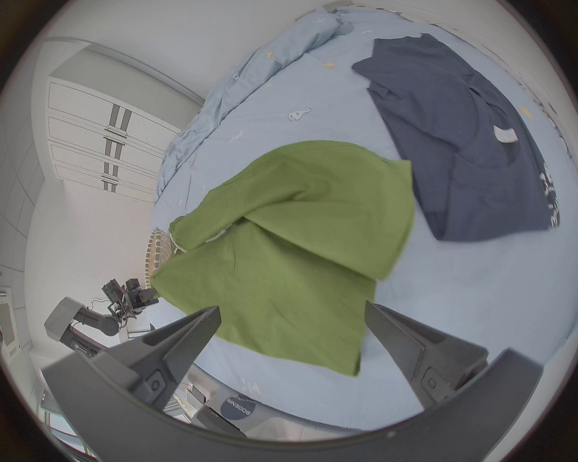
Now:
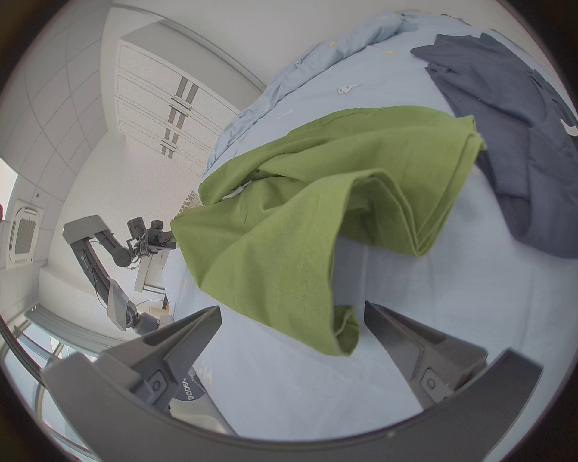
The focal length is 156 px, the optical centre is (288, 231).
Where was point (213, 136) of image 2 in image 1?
[155, 159]
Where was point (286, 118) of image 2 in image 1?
[239, 144]
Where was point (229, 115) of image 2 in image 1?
[169, 134]
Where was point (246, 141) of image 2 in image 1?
[199, 166]
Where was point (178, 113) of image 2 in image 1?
[114, 143]
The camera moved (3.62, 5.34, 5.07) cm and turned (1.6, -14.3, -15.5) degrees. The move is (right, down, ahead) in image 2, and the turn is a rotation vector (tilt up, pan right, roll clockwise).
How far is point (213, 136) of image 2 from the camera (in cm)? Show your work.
Match in image 1: (155, 159)
Lens distortion: too large to triangulate
Depth ≈ 143.9 cm
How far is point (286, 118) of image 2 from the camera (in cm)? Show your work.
Match in image 1: (239, 144)
Lens distortion: too large to triangulate
Depth ≈ 36.5 cm
